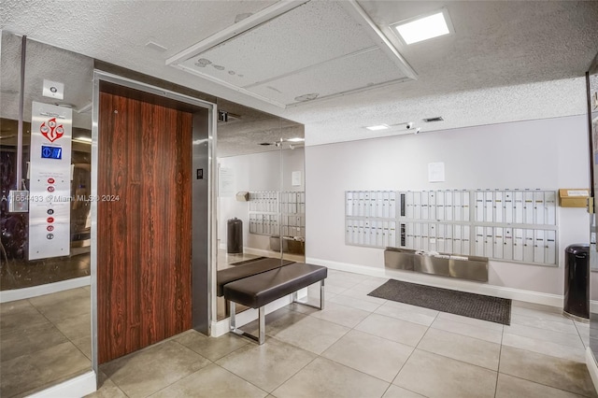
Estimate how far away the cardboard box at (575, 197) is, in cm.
363.7
